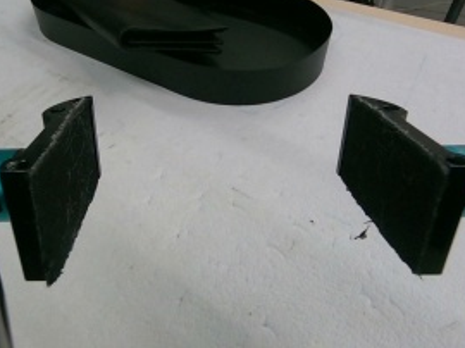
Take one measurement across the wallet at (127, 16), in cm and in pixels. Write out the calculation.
True size ≈ 13.3 cm
Endpoints: (70, 10), (224, 27)
Size in the image = √((224 − 70)² + (27 − 10)²) = 155 px
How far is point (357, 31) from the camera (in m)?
0.350
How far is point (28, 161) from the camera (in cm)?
7.6
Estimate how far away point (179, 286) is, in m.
0.173
